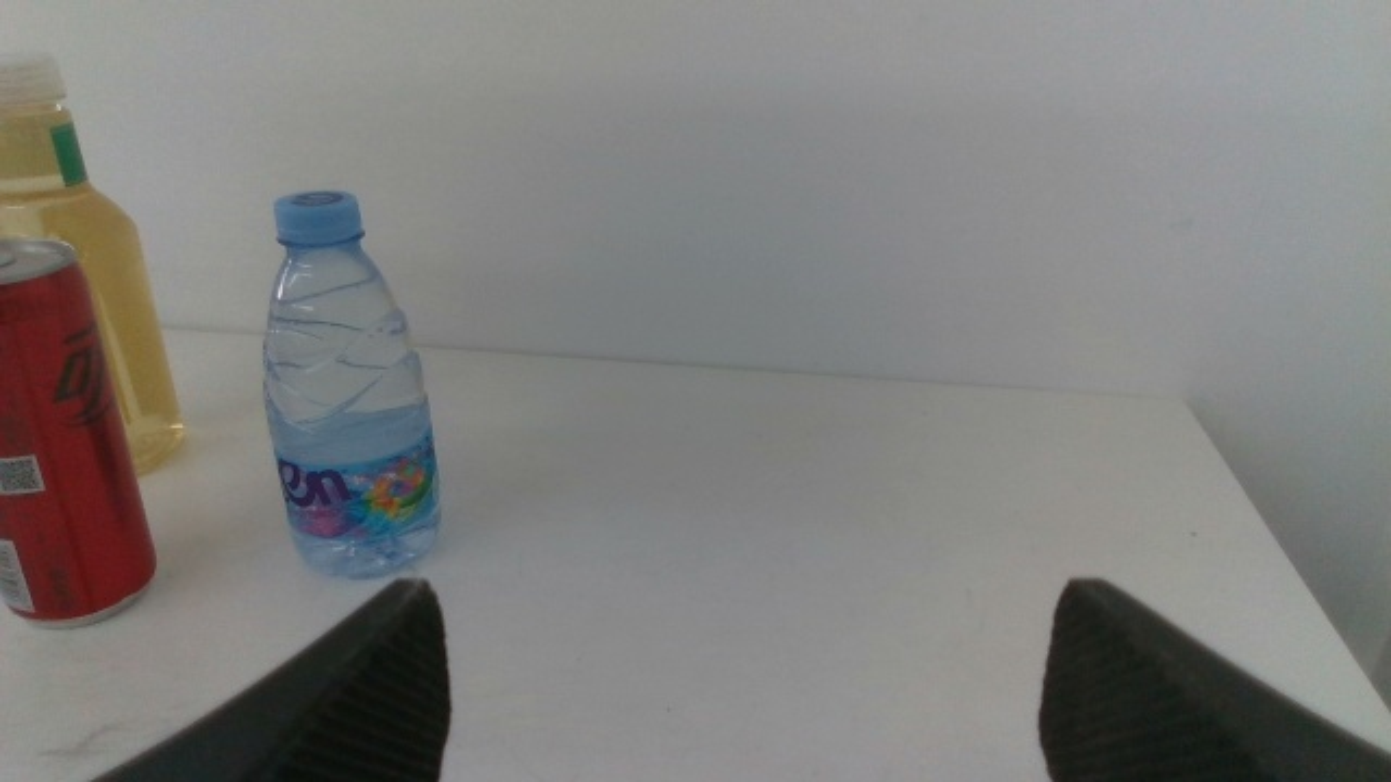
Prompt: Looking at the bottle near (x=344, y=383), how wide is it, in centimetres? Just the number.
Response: 6.2

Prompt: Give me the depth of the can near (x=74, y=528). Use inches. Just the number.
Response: 15.5

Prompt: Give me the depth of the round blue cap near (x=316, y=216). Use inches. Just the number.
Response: 15.1

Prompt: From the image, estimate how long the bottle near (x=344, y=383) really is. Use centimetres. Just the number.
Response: 16.7

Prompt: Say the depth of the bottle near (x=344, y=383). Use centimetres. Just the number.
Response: 40.1

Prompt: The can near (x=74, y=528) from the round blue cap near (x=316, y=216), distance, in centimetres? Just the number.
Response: 15.9

